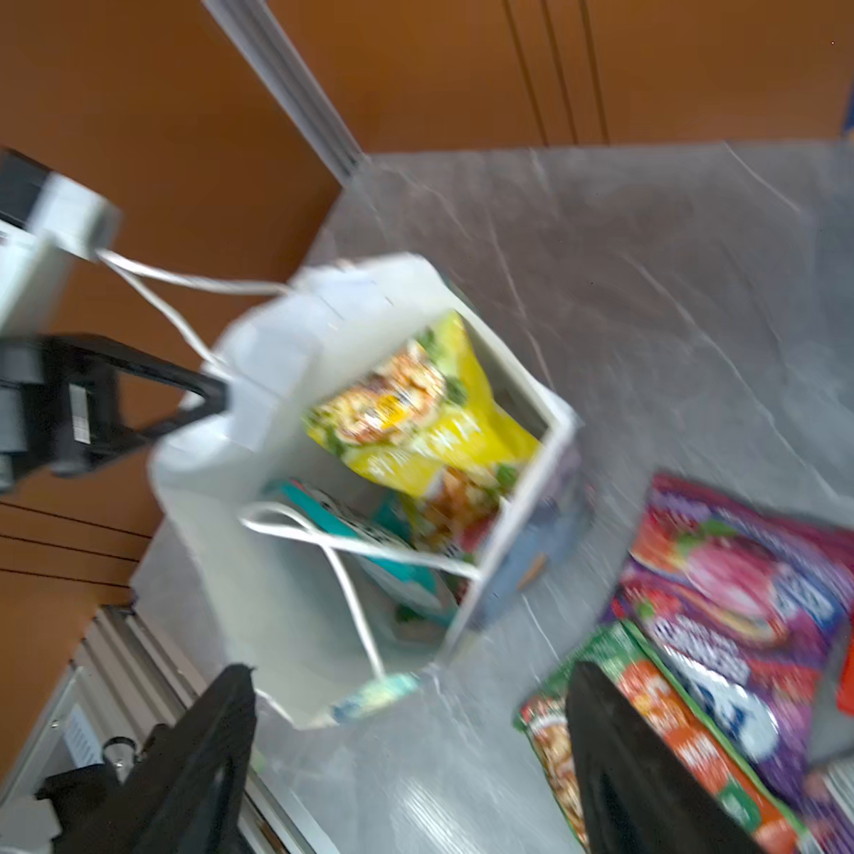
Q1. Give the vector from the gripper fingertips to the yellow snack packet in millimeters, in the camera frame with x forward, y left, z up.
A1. (214, -7, 47)

